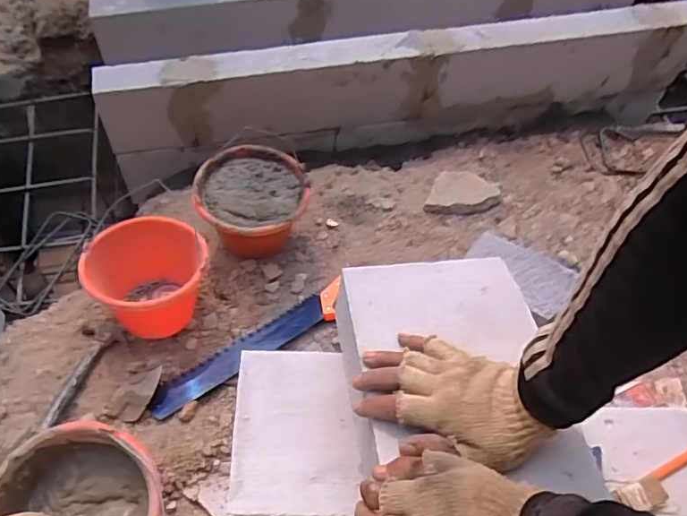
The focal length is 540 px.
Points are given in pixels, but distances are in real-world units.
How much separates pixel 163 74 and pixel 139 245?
1.445 feet

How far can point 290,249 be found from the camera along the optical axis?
4.130 feet

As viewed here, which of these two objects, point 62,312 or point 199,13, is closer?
point 62,312

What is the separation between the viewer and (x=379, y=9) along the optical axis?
160.5 cm

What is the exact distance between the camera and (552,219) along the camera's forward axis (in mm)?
1407

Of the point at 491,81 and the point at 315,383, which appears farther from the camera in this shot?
the point at 491,81

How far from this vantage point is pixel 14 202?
5.407 ft

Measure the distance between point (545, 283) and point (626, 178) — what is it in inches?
24.39

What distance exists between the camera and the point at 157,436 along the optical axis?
930 mm

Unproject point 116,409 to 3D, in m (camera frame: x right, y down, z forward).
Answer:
(-0.429, 0.287, 0.967)

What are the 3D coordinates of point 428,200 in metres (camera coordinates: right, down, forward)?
(0.195, -0.135, 1.349)

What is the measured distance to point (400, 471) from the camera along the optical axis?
47.9cm

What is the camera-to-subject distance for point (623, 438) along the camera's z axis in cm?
76.5

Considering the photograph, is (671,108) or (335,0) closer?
(335,0)

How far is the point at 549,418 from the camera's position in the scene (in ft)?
1.608

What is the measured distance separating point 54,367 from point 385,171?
0.921 metres

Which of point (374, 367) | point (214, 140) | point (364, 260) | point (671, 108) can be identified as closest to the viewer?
point (374, 367)

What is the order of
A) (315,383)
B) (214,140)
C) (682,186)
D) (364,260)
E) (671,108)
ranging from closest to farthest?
(682,186)
(315,383)
(364,260)
(214,140)
(671,108)

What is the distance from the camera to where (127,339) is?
105.2cm

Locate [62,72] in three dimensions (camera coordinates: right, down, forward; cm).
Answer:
(-99.2, -65.4, 184.1)

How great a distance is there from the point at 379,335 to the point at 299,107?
967mm

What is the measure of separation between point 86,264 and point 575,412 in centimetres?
90.0

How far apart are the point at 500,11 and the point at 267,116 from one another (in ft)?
2.743
